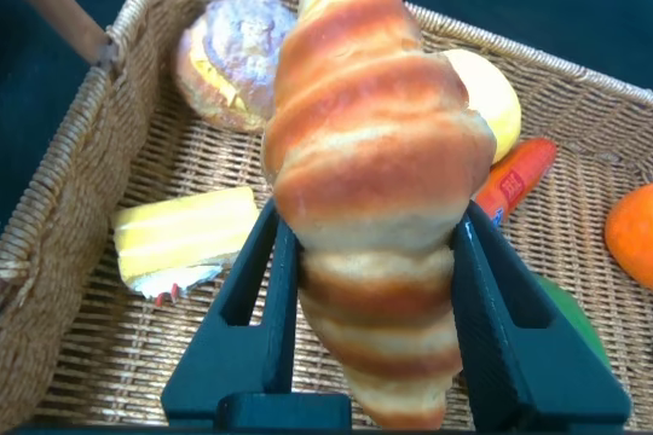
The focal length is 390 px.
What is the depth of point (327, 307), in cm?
10.5
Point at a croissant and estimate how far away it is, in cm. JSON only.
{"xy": [373, 230], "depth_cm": 9.0}
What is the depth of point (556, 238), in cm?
27.4
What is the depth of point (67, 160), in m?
0.145
